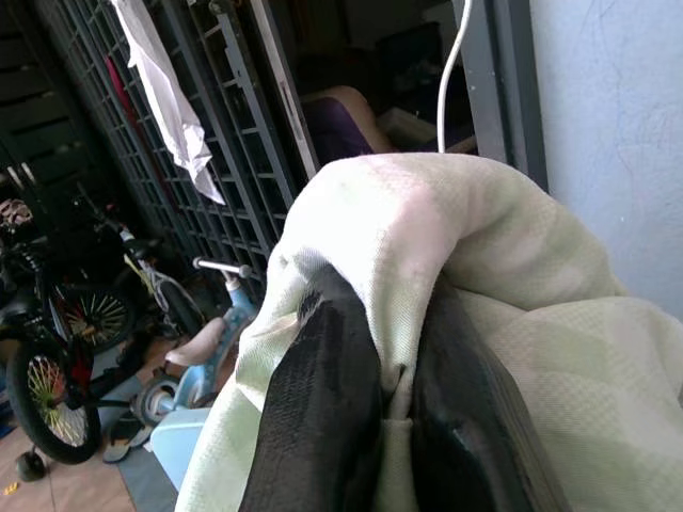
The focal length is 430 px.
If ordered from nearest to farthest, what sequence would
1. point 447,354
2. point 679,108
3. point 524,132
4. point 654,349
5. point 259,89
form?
point 447,354 → point 654,349 → point 679,108 → point 524,132 → point 259,89

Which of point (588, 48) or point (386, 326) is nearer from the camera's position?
point (386, 326)

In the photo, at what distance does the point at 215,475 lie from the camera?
88mm

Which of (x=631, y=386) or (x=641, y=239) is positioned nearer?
(x=631, y=386)

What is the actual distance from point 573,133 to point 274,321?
0.66 meters

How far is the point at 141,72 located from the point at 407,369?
151.6 centimetres

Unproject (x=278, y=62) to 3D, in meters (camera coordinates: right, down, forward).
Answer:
(-0.183, -0.547, 1.236)

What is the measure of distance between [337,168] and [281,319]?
37mm

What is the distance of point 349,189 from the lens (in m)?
0.08

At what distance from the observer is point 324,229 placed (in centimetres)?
8.1

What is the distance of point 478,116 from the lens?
658 millimetres

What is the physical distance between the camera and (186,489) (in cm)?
9.2

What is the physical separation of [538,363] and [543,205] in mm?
41

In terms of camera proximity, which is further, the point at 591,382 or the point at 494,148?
the point at 494,148

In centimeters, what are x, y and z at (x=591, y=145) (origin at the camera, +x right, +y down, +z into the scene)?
(35.6, -15.2, 61.0)

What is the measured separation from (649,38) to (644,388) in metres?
0.60

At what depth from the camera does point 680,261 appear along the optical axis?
59.8 cm

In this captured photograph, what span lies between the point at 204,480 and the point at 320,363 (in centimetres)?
4.9

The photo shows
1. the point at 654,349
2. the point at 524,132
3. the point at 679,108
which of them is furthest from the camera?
the point at 524,132

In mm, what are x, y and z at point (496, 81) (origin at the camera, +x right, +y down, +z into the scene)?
(220, -243, 610)

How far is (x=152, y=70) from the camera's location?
131.1cm

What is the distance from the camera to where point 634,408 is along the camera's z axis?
0.235 ft

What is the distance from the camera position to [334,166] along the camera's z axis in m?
0.09
